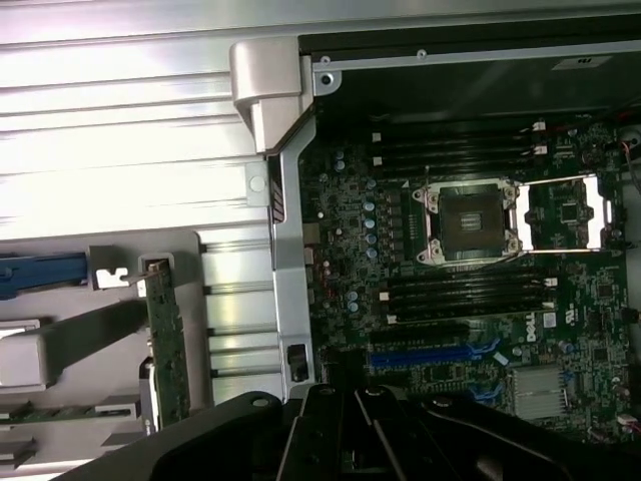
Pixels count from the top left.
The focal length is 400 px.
<question>I want to know how far point (246, 249) is from the camera.
a. 232 mm b. 581 mm c. 367 mm d. 918 mm</question>
<answer>c</answer>
<question>Estimate the distance from the camera to point (137, 19).
a. 358 mm b. 195 mm</question>
<answer>a</answer>
<question>How much farther from the camera is point (411, 326) than point (307, 81)?
a. 17 mm b. 150 mm c. 72 mm d. 35 mm</question>
<answer>b</answer>
